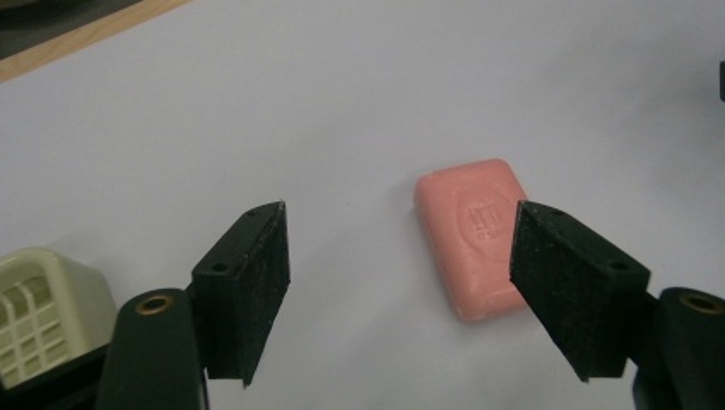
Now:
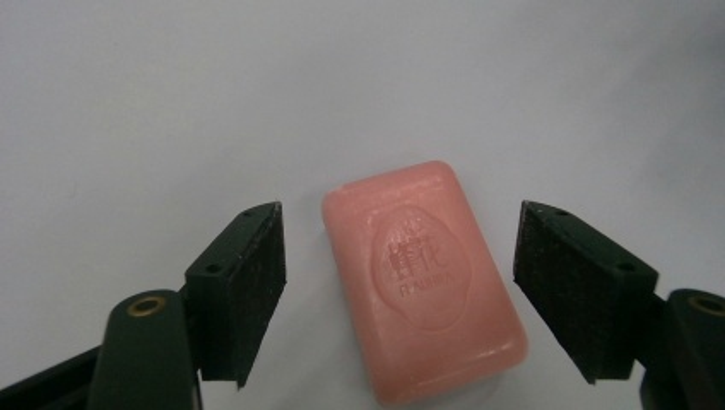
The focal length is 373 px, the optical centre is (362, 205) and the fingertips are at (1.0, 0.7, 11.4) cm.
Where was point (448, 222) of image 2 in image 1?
[508, 197]
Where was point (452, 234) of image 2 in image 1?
[511, 204]
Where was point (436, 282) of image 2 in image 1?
[503, 232]
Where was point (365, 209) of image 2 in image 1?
[450, 186]
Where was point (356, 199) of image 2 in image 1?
[443, 180]
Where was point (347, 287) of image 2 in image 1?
[439, 237]
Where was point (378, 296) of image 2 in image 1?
[463, 239]
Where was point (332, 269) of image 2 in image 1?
[418, 232]
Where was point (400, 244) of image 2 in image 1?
[477, 208]
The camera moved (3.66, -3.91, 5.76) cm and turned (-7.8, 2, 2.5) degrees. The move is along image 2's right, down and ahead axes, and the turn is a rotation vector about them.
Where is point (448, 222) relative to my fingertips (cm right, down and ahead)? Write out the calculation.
Match in image 1: (508, 197)
Lens distortion: small
Without the rotation = (508, 197) rotated by (7.8, -2, -2.5) degrees = (493, 140)
Parallax in y = 140 - 222 = -82 px
Pixels from centre = 140 - 205 = -65 px
Depth = (focal length · move down - pixels from centre · move ahead) / parallax = (373 · (-3.91) - (-65) · 5.76) / (-82) = (-1458.43 - (-374.4)) / (-82) = -1084.03 / (-82) = 13.2 cm
Right of the camera = (x - centre x) · depth / focal length = (448 - 362) · 13.2 / 373 = 3.0 cm
Down from the camera = (y - centre y) · depth / focal length = (222 - 205) · 13.2 / 373 = 0.6 cm
Offset = (right, down, depth) - fingertips = (3.0, 0.6, 13.2) - (1.0, 0.7, 11.4) = (2.0, -0.1, 1.8) cm
If I closed now, would that point be between the fingertips? no
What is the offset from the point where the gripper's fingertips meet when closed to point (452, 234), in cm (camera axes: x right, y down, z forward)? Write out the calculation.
Match in image 1: (511, 204)
Lens distortion: small
Without the rotation = (511, 204) rotated by (7.8, -2, -2.5) degrees = (496, 147)
Parallax in y = 147 - 234 = -87 px
Pixels from centre = 147 - 205 = -58 px
Depth = (focal length · move down - pixels from centre · move ahead) / parallax = (373 · (-3.91) - (-58) · 5.76) / (-87) = (-1458.43 - (-334.08)) / (-87) = -1124.35 / (-87) = 12.9 cm
Right of the camera = (x - centre x) · depth / focal length = (452 - 362) · 12.9 / 373 = 3.1 cm
Down from the camera = (y - centre y) · depth / focal length = (234 - 205) · 12.9 / 373 = 1.0 cm
Offset = (right, down, depth) - fingertips = (3.1, 1.0, 12.9) - (1.0, 0.7, 11.4) = (2.1, 0.3, 1.5) cm
If I closed now, would that point be between the fingertips? maybe
